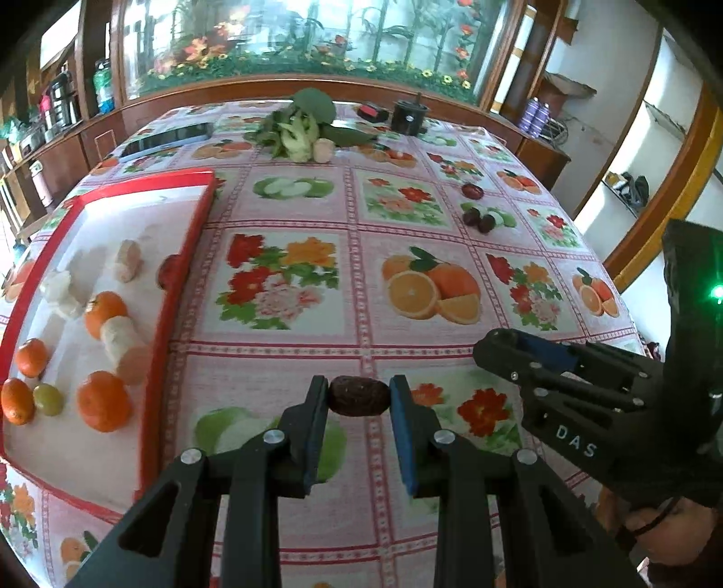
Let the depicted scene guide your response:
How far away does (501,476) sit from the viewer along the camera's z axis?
6.2 cm

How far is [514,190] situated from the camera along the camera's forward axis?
36.8 cm

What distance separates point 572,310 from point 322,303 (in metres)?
0.26

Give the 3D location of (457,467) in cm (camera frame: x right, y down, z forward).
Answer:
(2.7, 4.2, 6.3)

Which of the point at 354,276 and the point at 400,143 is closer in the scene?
the point at 354,276

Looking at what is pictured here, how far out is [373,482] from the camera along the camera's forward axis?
0.13 meters

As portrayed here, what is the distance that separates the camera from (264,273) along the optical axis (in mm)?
199

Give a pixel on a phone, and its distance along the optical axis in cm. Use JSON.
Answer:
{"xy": [166, 138], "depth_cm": 31.0}

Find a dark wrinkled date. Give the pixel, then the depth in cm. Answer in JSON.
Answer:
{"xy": [359, 397], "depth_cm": 11.1}

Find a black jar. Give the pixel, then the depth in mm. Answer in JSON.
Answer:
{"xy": [407, 116], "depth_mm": 406}

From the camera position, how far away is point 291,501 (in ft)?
0.39

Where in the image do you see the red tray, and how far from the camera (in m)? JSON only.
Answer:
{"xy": [180, 253], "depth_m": 0.159}

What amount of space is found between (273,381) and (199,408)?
0.162 feet

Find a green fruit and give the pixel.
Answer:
(48,399)

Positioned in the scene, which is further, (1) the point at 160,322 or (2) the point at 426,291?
(2) the point at 426,291

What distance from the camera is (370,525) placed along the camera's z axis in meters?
0.12

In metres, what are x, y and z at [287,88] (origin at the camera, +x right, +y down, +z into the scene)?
(-0.294, -0.937, 0.859)

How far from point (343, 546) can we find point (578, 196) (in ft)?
5.54

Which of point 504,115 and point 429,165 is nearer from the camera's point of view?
point 429,165

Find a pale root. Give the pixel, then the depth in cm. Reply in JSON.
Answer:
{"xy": [323, 151], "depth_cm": 29.5}

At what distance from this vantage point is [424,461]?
7.0 centimetres

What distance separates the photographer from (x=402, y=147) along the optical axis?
0.39 meters

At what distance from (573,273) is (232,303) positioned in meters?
0.37
